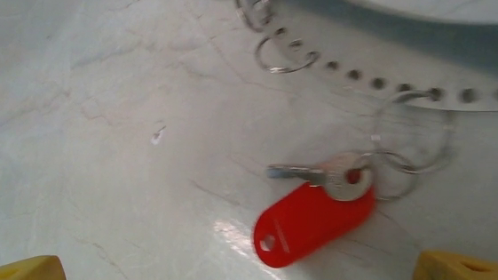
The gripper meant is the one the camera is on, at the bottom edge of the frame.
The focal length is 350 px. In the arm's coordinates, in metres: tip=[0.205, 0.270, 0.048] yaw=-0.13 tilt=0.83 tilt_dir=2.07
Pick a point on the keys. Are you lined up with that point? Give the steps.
Keys: pixel (312, 221)
Going straight down, the gripper lands at: (291, 257)
Offset right in the picture ≈ 0.007 m
Offset up in the picture ≈ 0.012 m
Picture right, in the arm's axes = (cos(yaw), sin(yaw)) = (cos(-0.13), sin(-0.13)) = (0.992, -0.130)
Picture up, in the arm's axes = (-sin(yaw), cos(yaw)) = (0.130, 0.992)
Move = offset right · picture right + offset up · picture up = 0.007 · (0.992, -0.130) + 0.012 · (0.130, 0.992) = (0.009, 0.011) m
Goal = tip + move = (0.205, 0.270) + (0.009, 0.011) = (0.214, 0.281) m
Distance to move = √(0.009² + 0.011²) = 0.014 m
Lined up (within 0.02 m)? 0.014 < 0.02, so yes
